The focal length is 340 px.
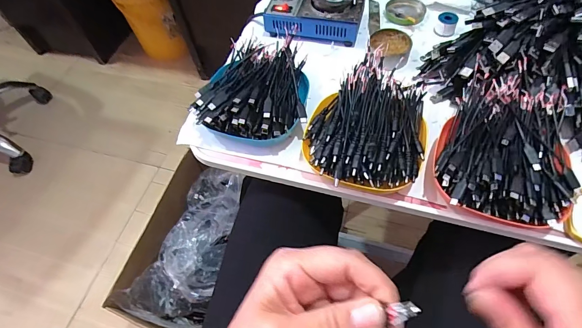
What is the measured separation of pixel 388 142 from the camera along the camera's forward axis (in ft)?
1.235

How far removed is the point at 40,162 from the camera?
1.171 metres

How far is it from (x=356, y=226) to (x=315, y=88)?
51.0 centimetres

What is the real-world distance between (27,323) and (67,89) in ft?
2.882

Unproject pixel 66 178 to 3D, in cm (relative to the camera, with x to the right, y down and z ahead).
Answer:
(-74.6, 4.8, 113.0)

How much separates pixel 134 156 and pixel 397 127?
3.123 ft

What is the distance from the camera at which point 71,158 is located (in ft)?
3.833

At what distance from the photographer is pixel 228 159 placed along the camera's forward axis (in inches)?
17.13

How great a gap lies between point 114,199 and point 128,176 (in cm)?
7.9

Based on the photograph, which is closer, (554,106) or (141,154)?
(554,106)

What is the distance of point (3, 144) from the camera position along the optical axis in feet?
3.695

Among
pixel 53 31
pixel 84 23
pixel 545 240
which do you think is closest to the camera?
pixel 545 240

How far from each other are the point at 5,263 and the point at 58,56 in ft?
2.809

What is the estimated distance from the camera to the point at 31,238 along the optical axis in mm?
1018

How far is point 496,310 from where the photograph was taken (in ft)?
0.610

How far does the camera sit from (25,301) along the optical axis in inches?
34.51

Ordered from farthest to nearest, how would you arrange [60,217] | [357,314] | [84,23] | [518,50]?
[84,23], [60,217], [518,50], [357,314]

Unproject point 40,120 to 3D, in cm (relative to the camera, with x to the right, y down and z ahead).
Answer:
(-92.1, -15.9, 125.2)

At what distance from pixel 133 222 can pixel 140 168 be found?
0.174 meters

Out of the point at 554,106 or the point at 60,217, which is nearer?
the point at 554,106

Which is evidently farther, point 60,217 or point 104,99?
point 104,99

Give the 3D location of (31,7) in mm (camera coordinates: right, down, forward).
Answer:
(-1038, -624, 1360)

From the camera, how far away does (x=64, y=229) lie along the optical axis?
100.8 centimetres
